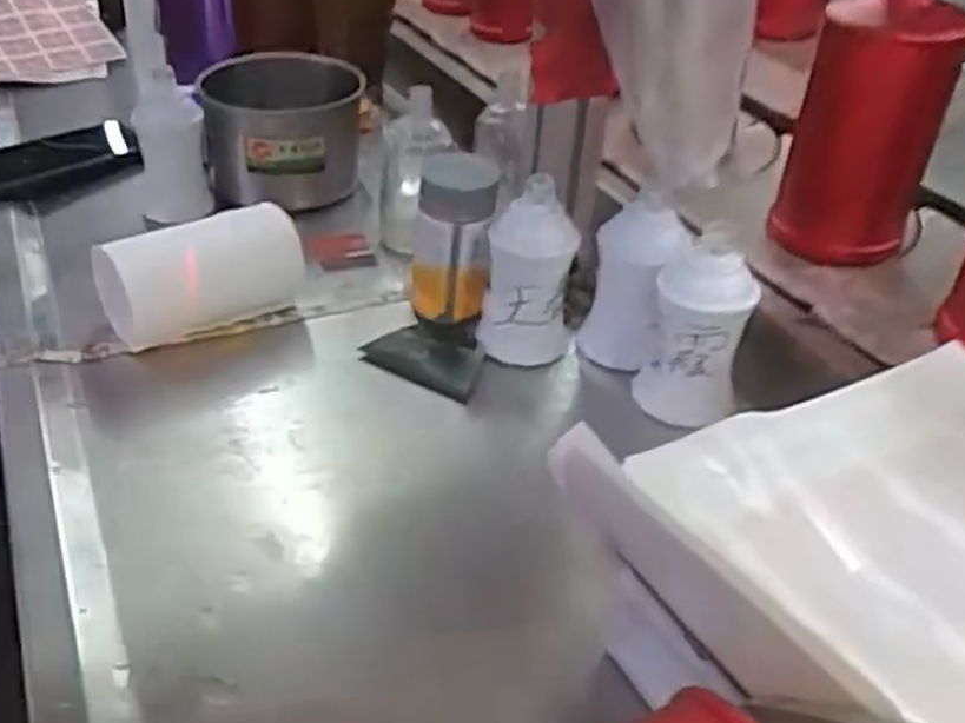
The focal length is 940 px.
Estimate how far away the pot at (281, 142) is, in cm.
81.2
